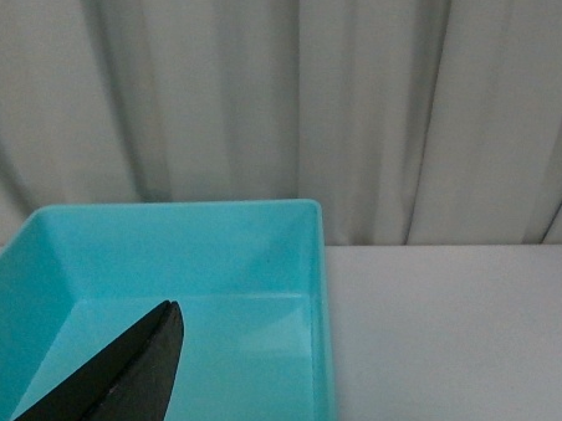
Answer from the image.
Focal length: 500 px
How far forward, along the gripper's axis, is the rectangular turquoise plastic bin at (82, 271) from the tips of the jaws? 27.8 cm
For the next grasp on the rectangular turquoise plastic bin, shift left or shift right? left
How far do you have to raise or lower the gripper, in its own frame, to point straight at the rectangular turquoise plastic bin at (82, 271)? 20.9 cm down
